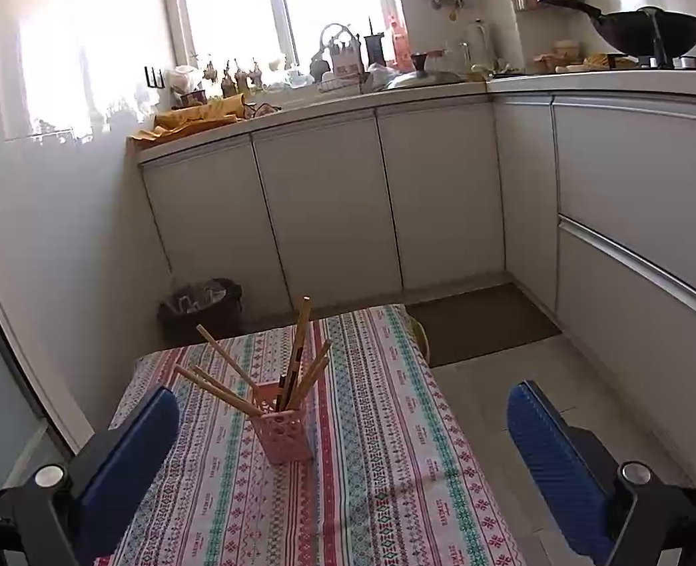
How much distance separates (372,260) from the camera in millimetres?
1401

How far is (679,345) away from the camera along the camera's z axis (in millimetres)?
579

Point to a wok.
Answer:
[645,31]

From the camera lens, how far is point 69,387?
68.2 centimetres

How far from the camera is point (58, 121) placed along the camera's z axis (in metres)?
0.750

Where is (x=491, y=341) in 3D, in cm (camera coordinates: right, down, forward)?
(44.9, 18.2, 122.1)

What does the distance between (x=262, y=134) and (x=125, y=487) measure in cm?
125.2

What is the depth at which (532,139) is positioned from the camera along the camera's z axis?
1.012 meters

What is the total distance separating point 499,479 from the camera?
2.499 feet

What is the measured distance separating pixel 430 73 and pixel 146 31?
115.5 centimetres

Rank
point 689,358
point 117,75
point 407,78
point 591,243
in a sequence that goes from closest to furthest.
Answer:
1. point 689,358
2. point 591,243
3. point 117,75
4. point 407,78

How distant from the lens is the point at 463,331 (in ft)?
4.259

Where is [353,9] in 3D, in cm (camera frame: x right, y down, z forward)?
(3.1, -127.0, 161.0)

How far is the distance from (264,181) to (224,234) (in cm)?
22.2

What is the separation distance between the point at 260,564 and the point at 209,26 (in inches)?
80.28

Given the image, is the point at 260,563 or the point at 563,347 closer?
the point at 260,563

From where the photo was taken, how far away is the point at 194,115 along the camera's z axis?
1354mm

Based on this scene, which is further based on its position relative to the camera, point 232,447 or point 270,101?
point 270,101
